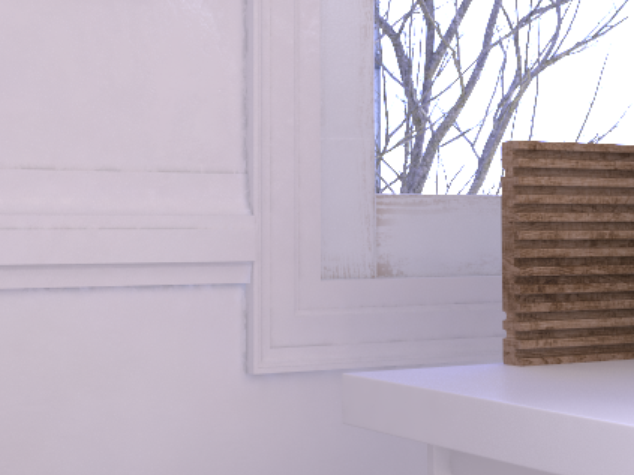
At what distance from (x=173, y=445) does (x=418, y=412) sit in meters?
0.41

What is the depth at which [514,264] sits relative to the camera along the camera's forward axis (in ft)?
4.67

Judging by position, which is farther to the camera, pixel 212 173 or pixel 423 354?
pixel 423 354

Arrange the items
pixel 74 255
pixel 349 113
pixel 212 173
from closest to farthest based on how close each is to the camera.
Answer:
pixel 74 255
pixel 212 173
pixel 349 113

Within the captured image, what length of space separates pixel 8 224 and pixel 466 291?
2.13ft

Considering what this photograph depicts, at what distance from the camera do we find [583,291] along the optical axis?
4.80ft

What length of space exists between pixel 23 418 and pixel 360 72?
2.06 ft

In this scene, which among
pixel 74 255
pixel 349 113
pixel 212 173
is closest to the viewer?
pixel 74 255

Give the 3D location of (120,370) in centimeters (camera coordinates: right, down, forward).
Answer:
(-22, 15, 151)

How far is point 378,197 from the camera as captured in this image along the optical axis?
1748 millimetres

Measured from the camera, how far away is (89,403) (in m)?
1.49

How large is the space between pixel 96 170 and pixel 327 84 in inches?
14.1

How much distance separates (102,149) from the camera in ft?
4.90

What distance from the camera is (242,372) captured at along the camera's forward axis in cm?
160

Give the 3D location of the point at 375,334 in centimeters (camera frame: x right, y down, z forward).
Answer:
(7, 12, 170)

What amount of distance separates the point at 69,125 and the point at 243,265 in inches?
10.7

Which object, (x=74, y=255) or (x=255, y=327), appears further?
(x=255, y=327)

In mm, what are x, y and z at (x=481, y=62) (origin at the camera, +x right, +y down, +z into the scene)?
(462, -495, 3770)

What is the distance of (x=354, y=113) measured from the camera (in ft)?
5.67

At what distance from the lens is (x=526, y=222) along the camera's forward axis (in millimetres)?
1432

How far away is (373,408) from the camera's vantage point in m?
1.29

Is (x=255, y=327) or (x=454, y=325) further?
(x=454, y=325)

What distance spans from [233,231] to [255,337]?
130mm
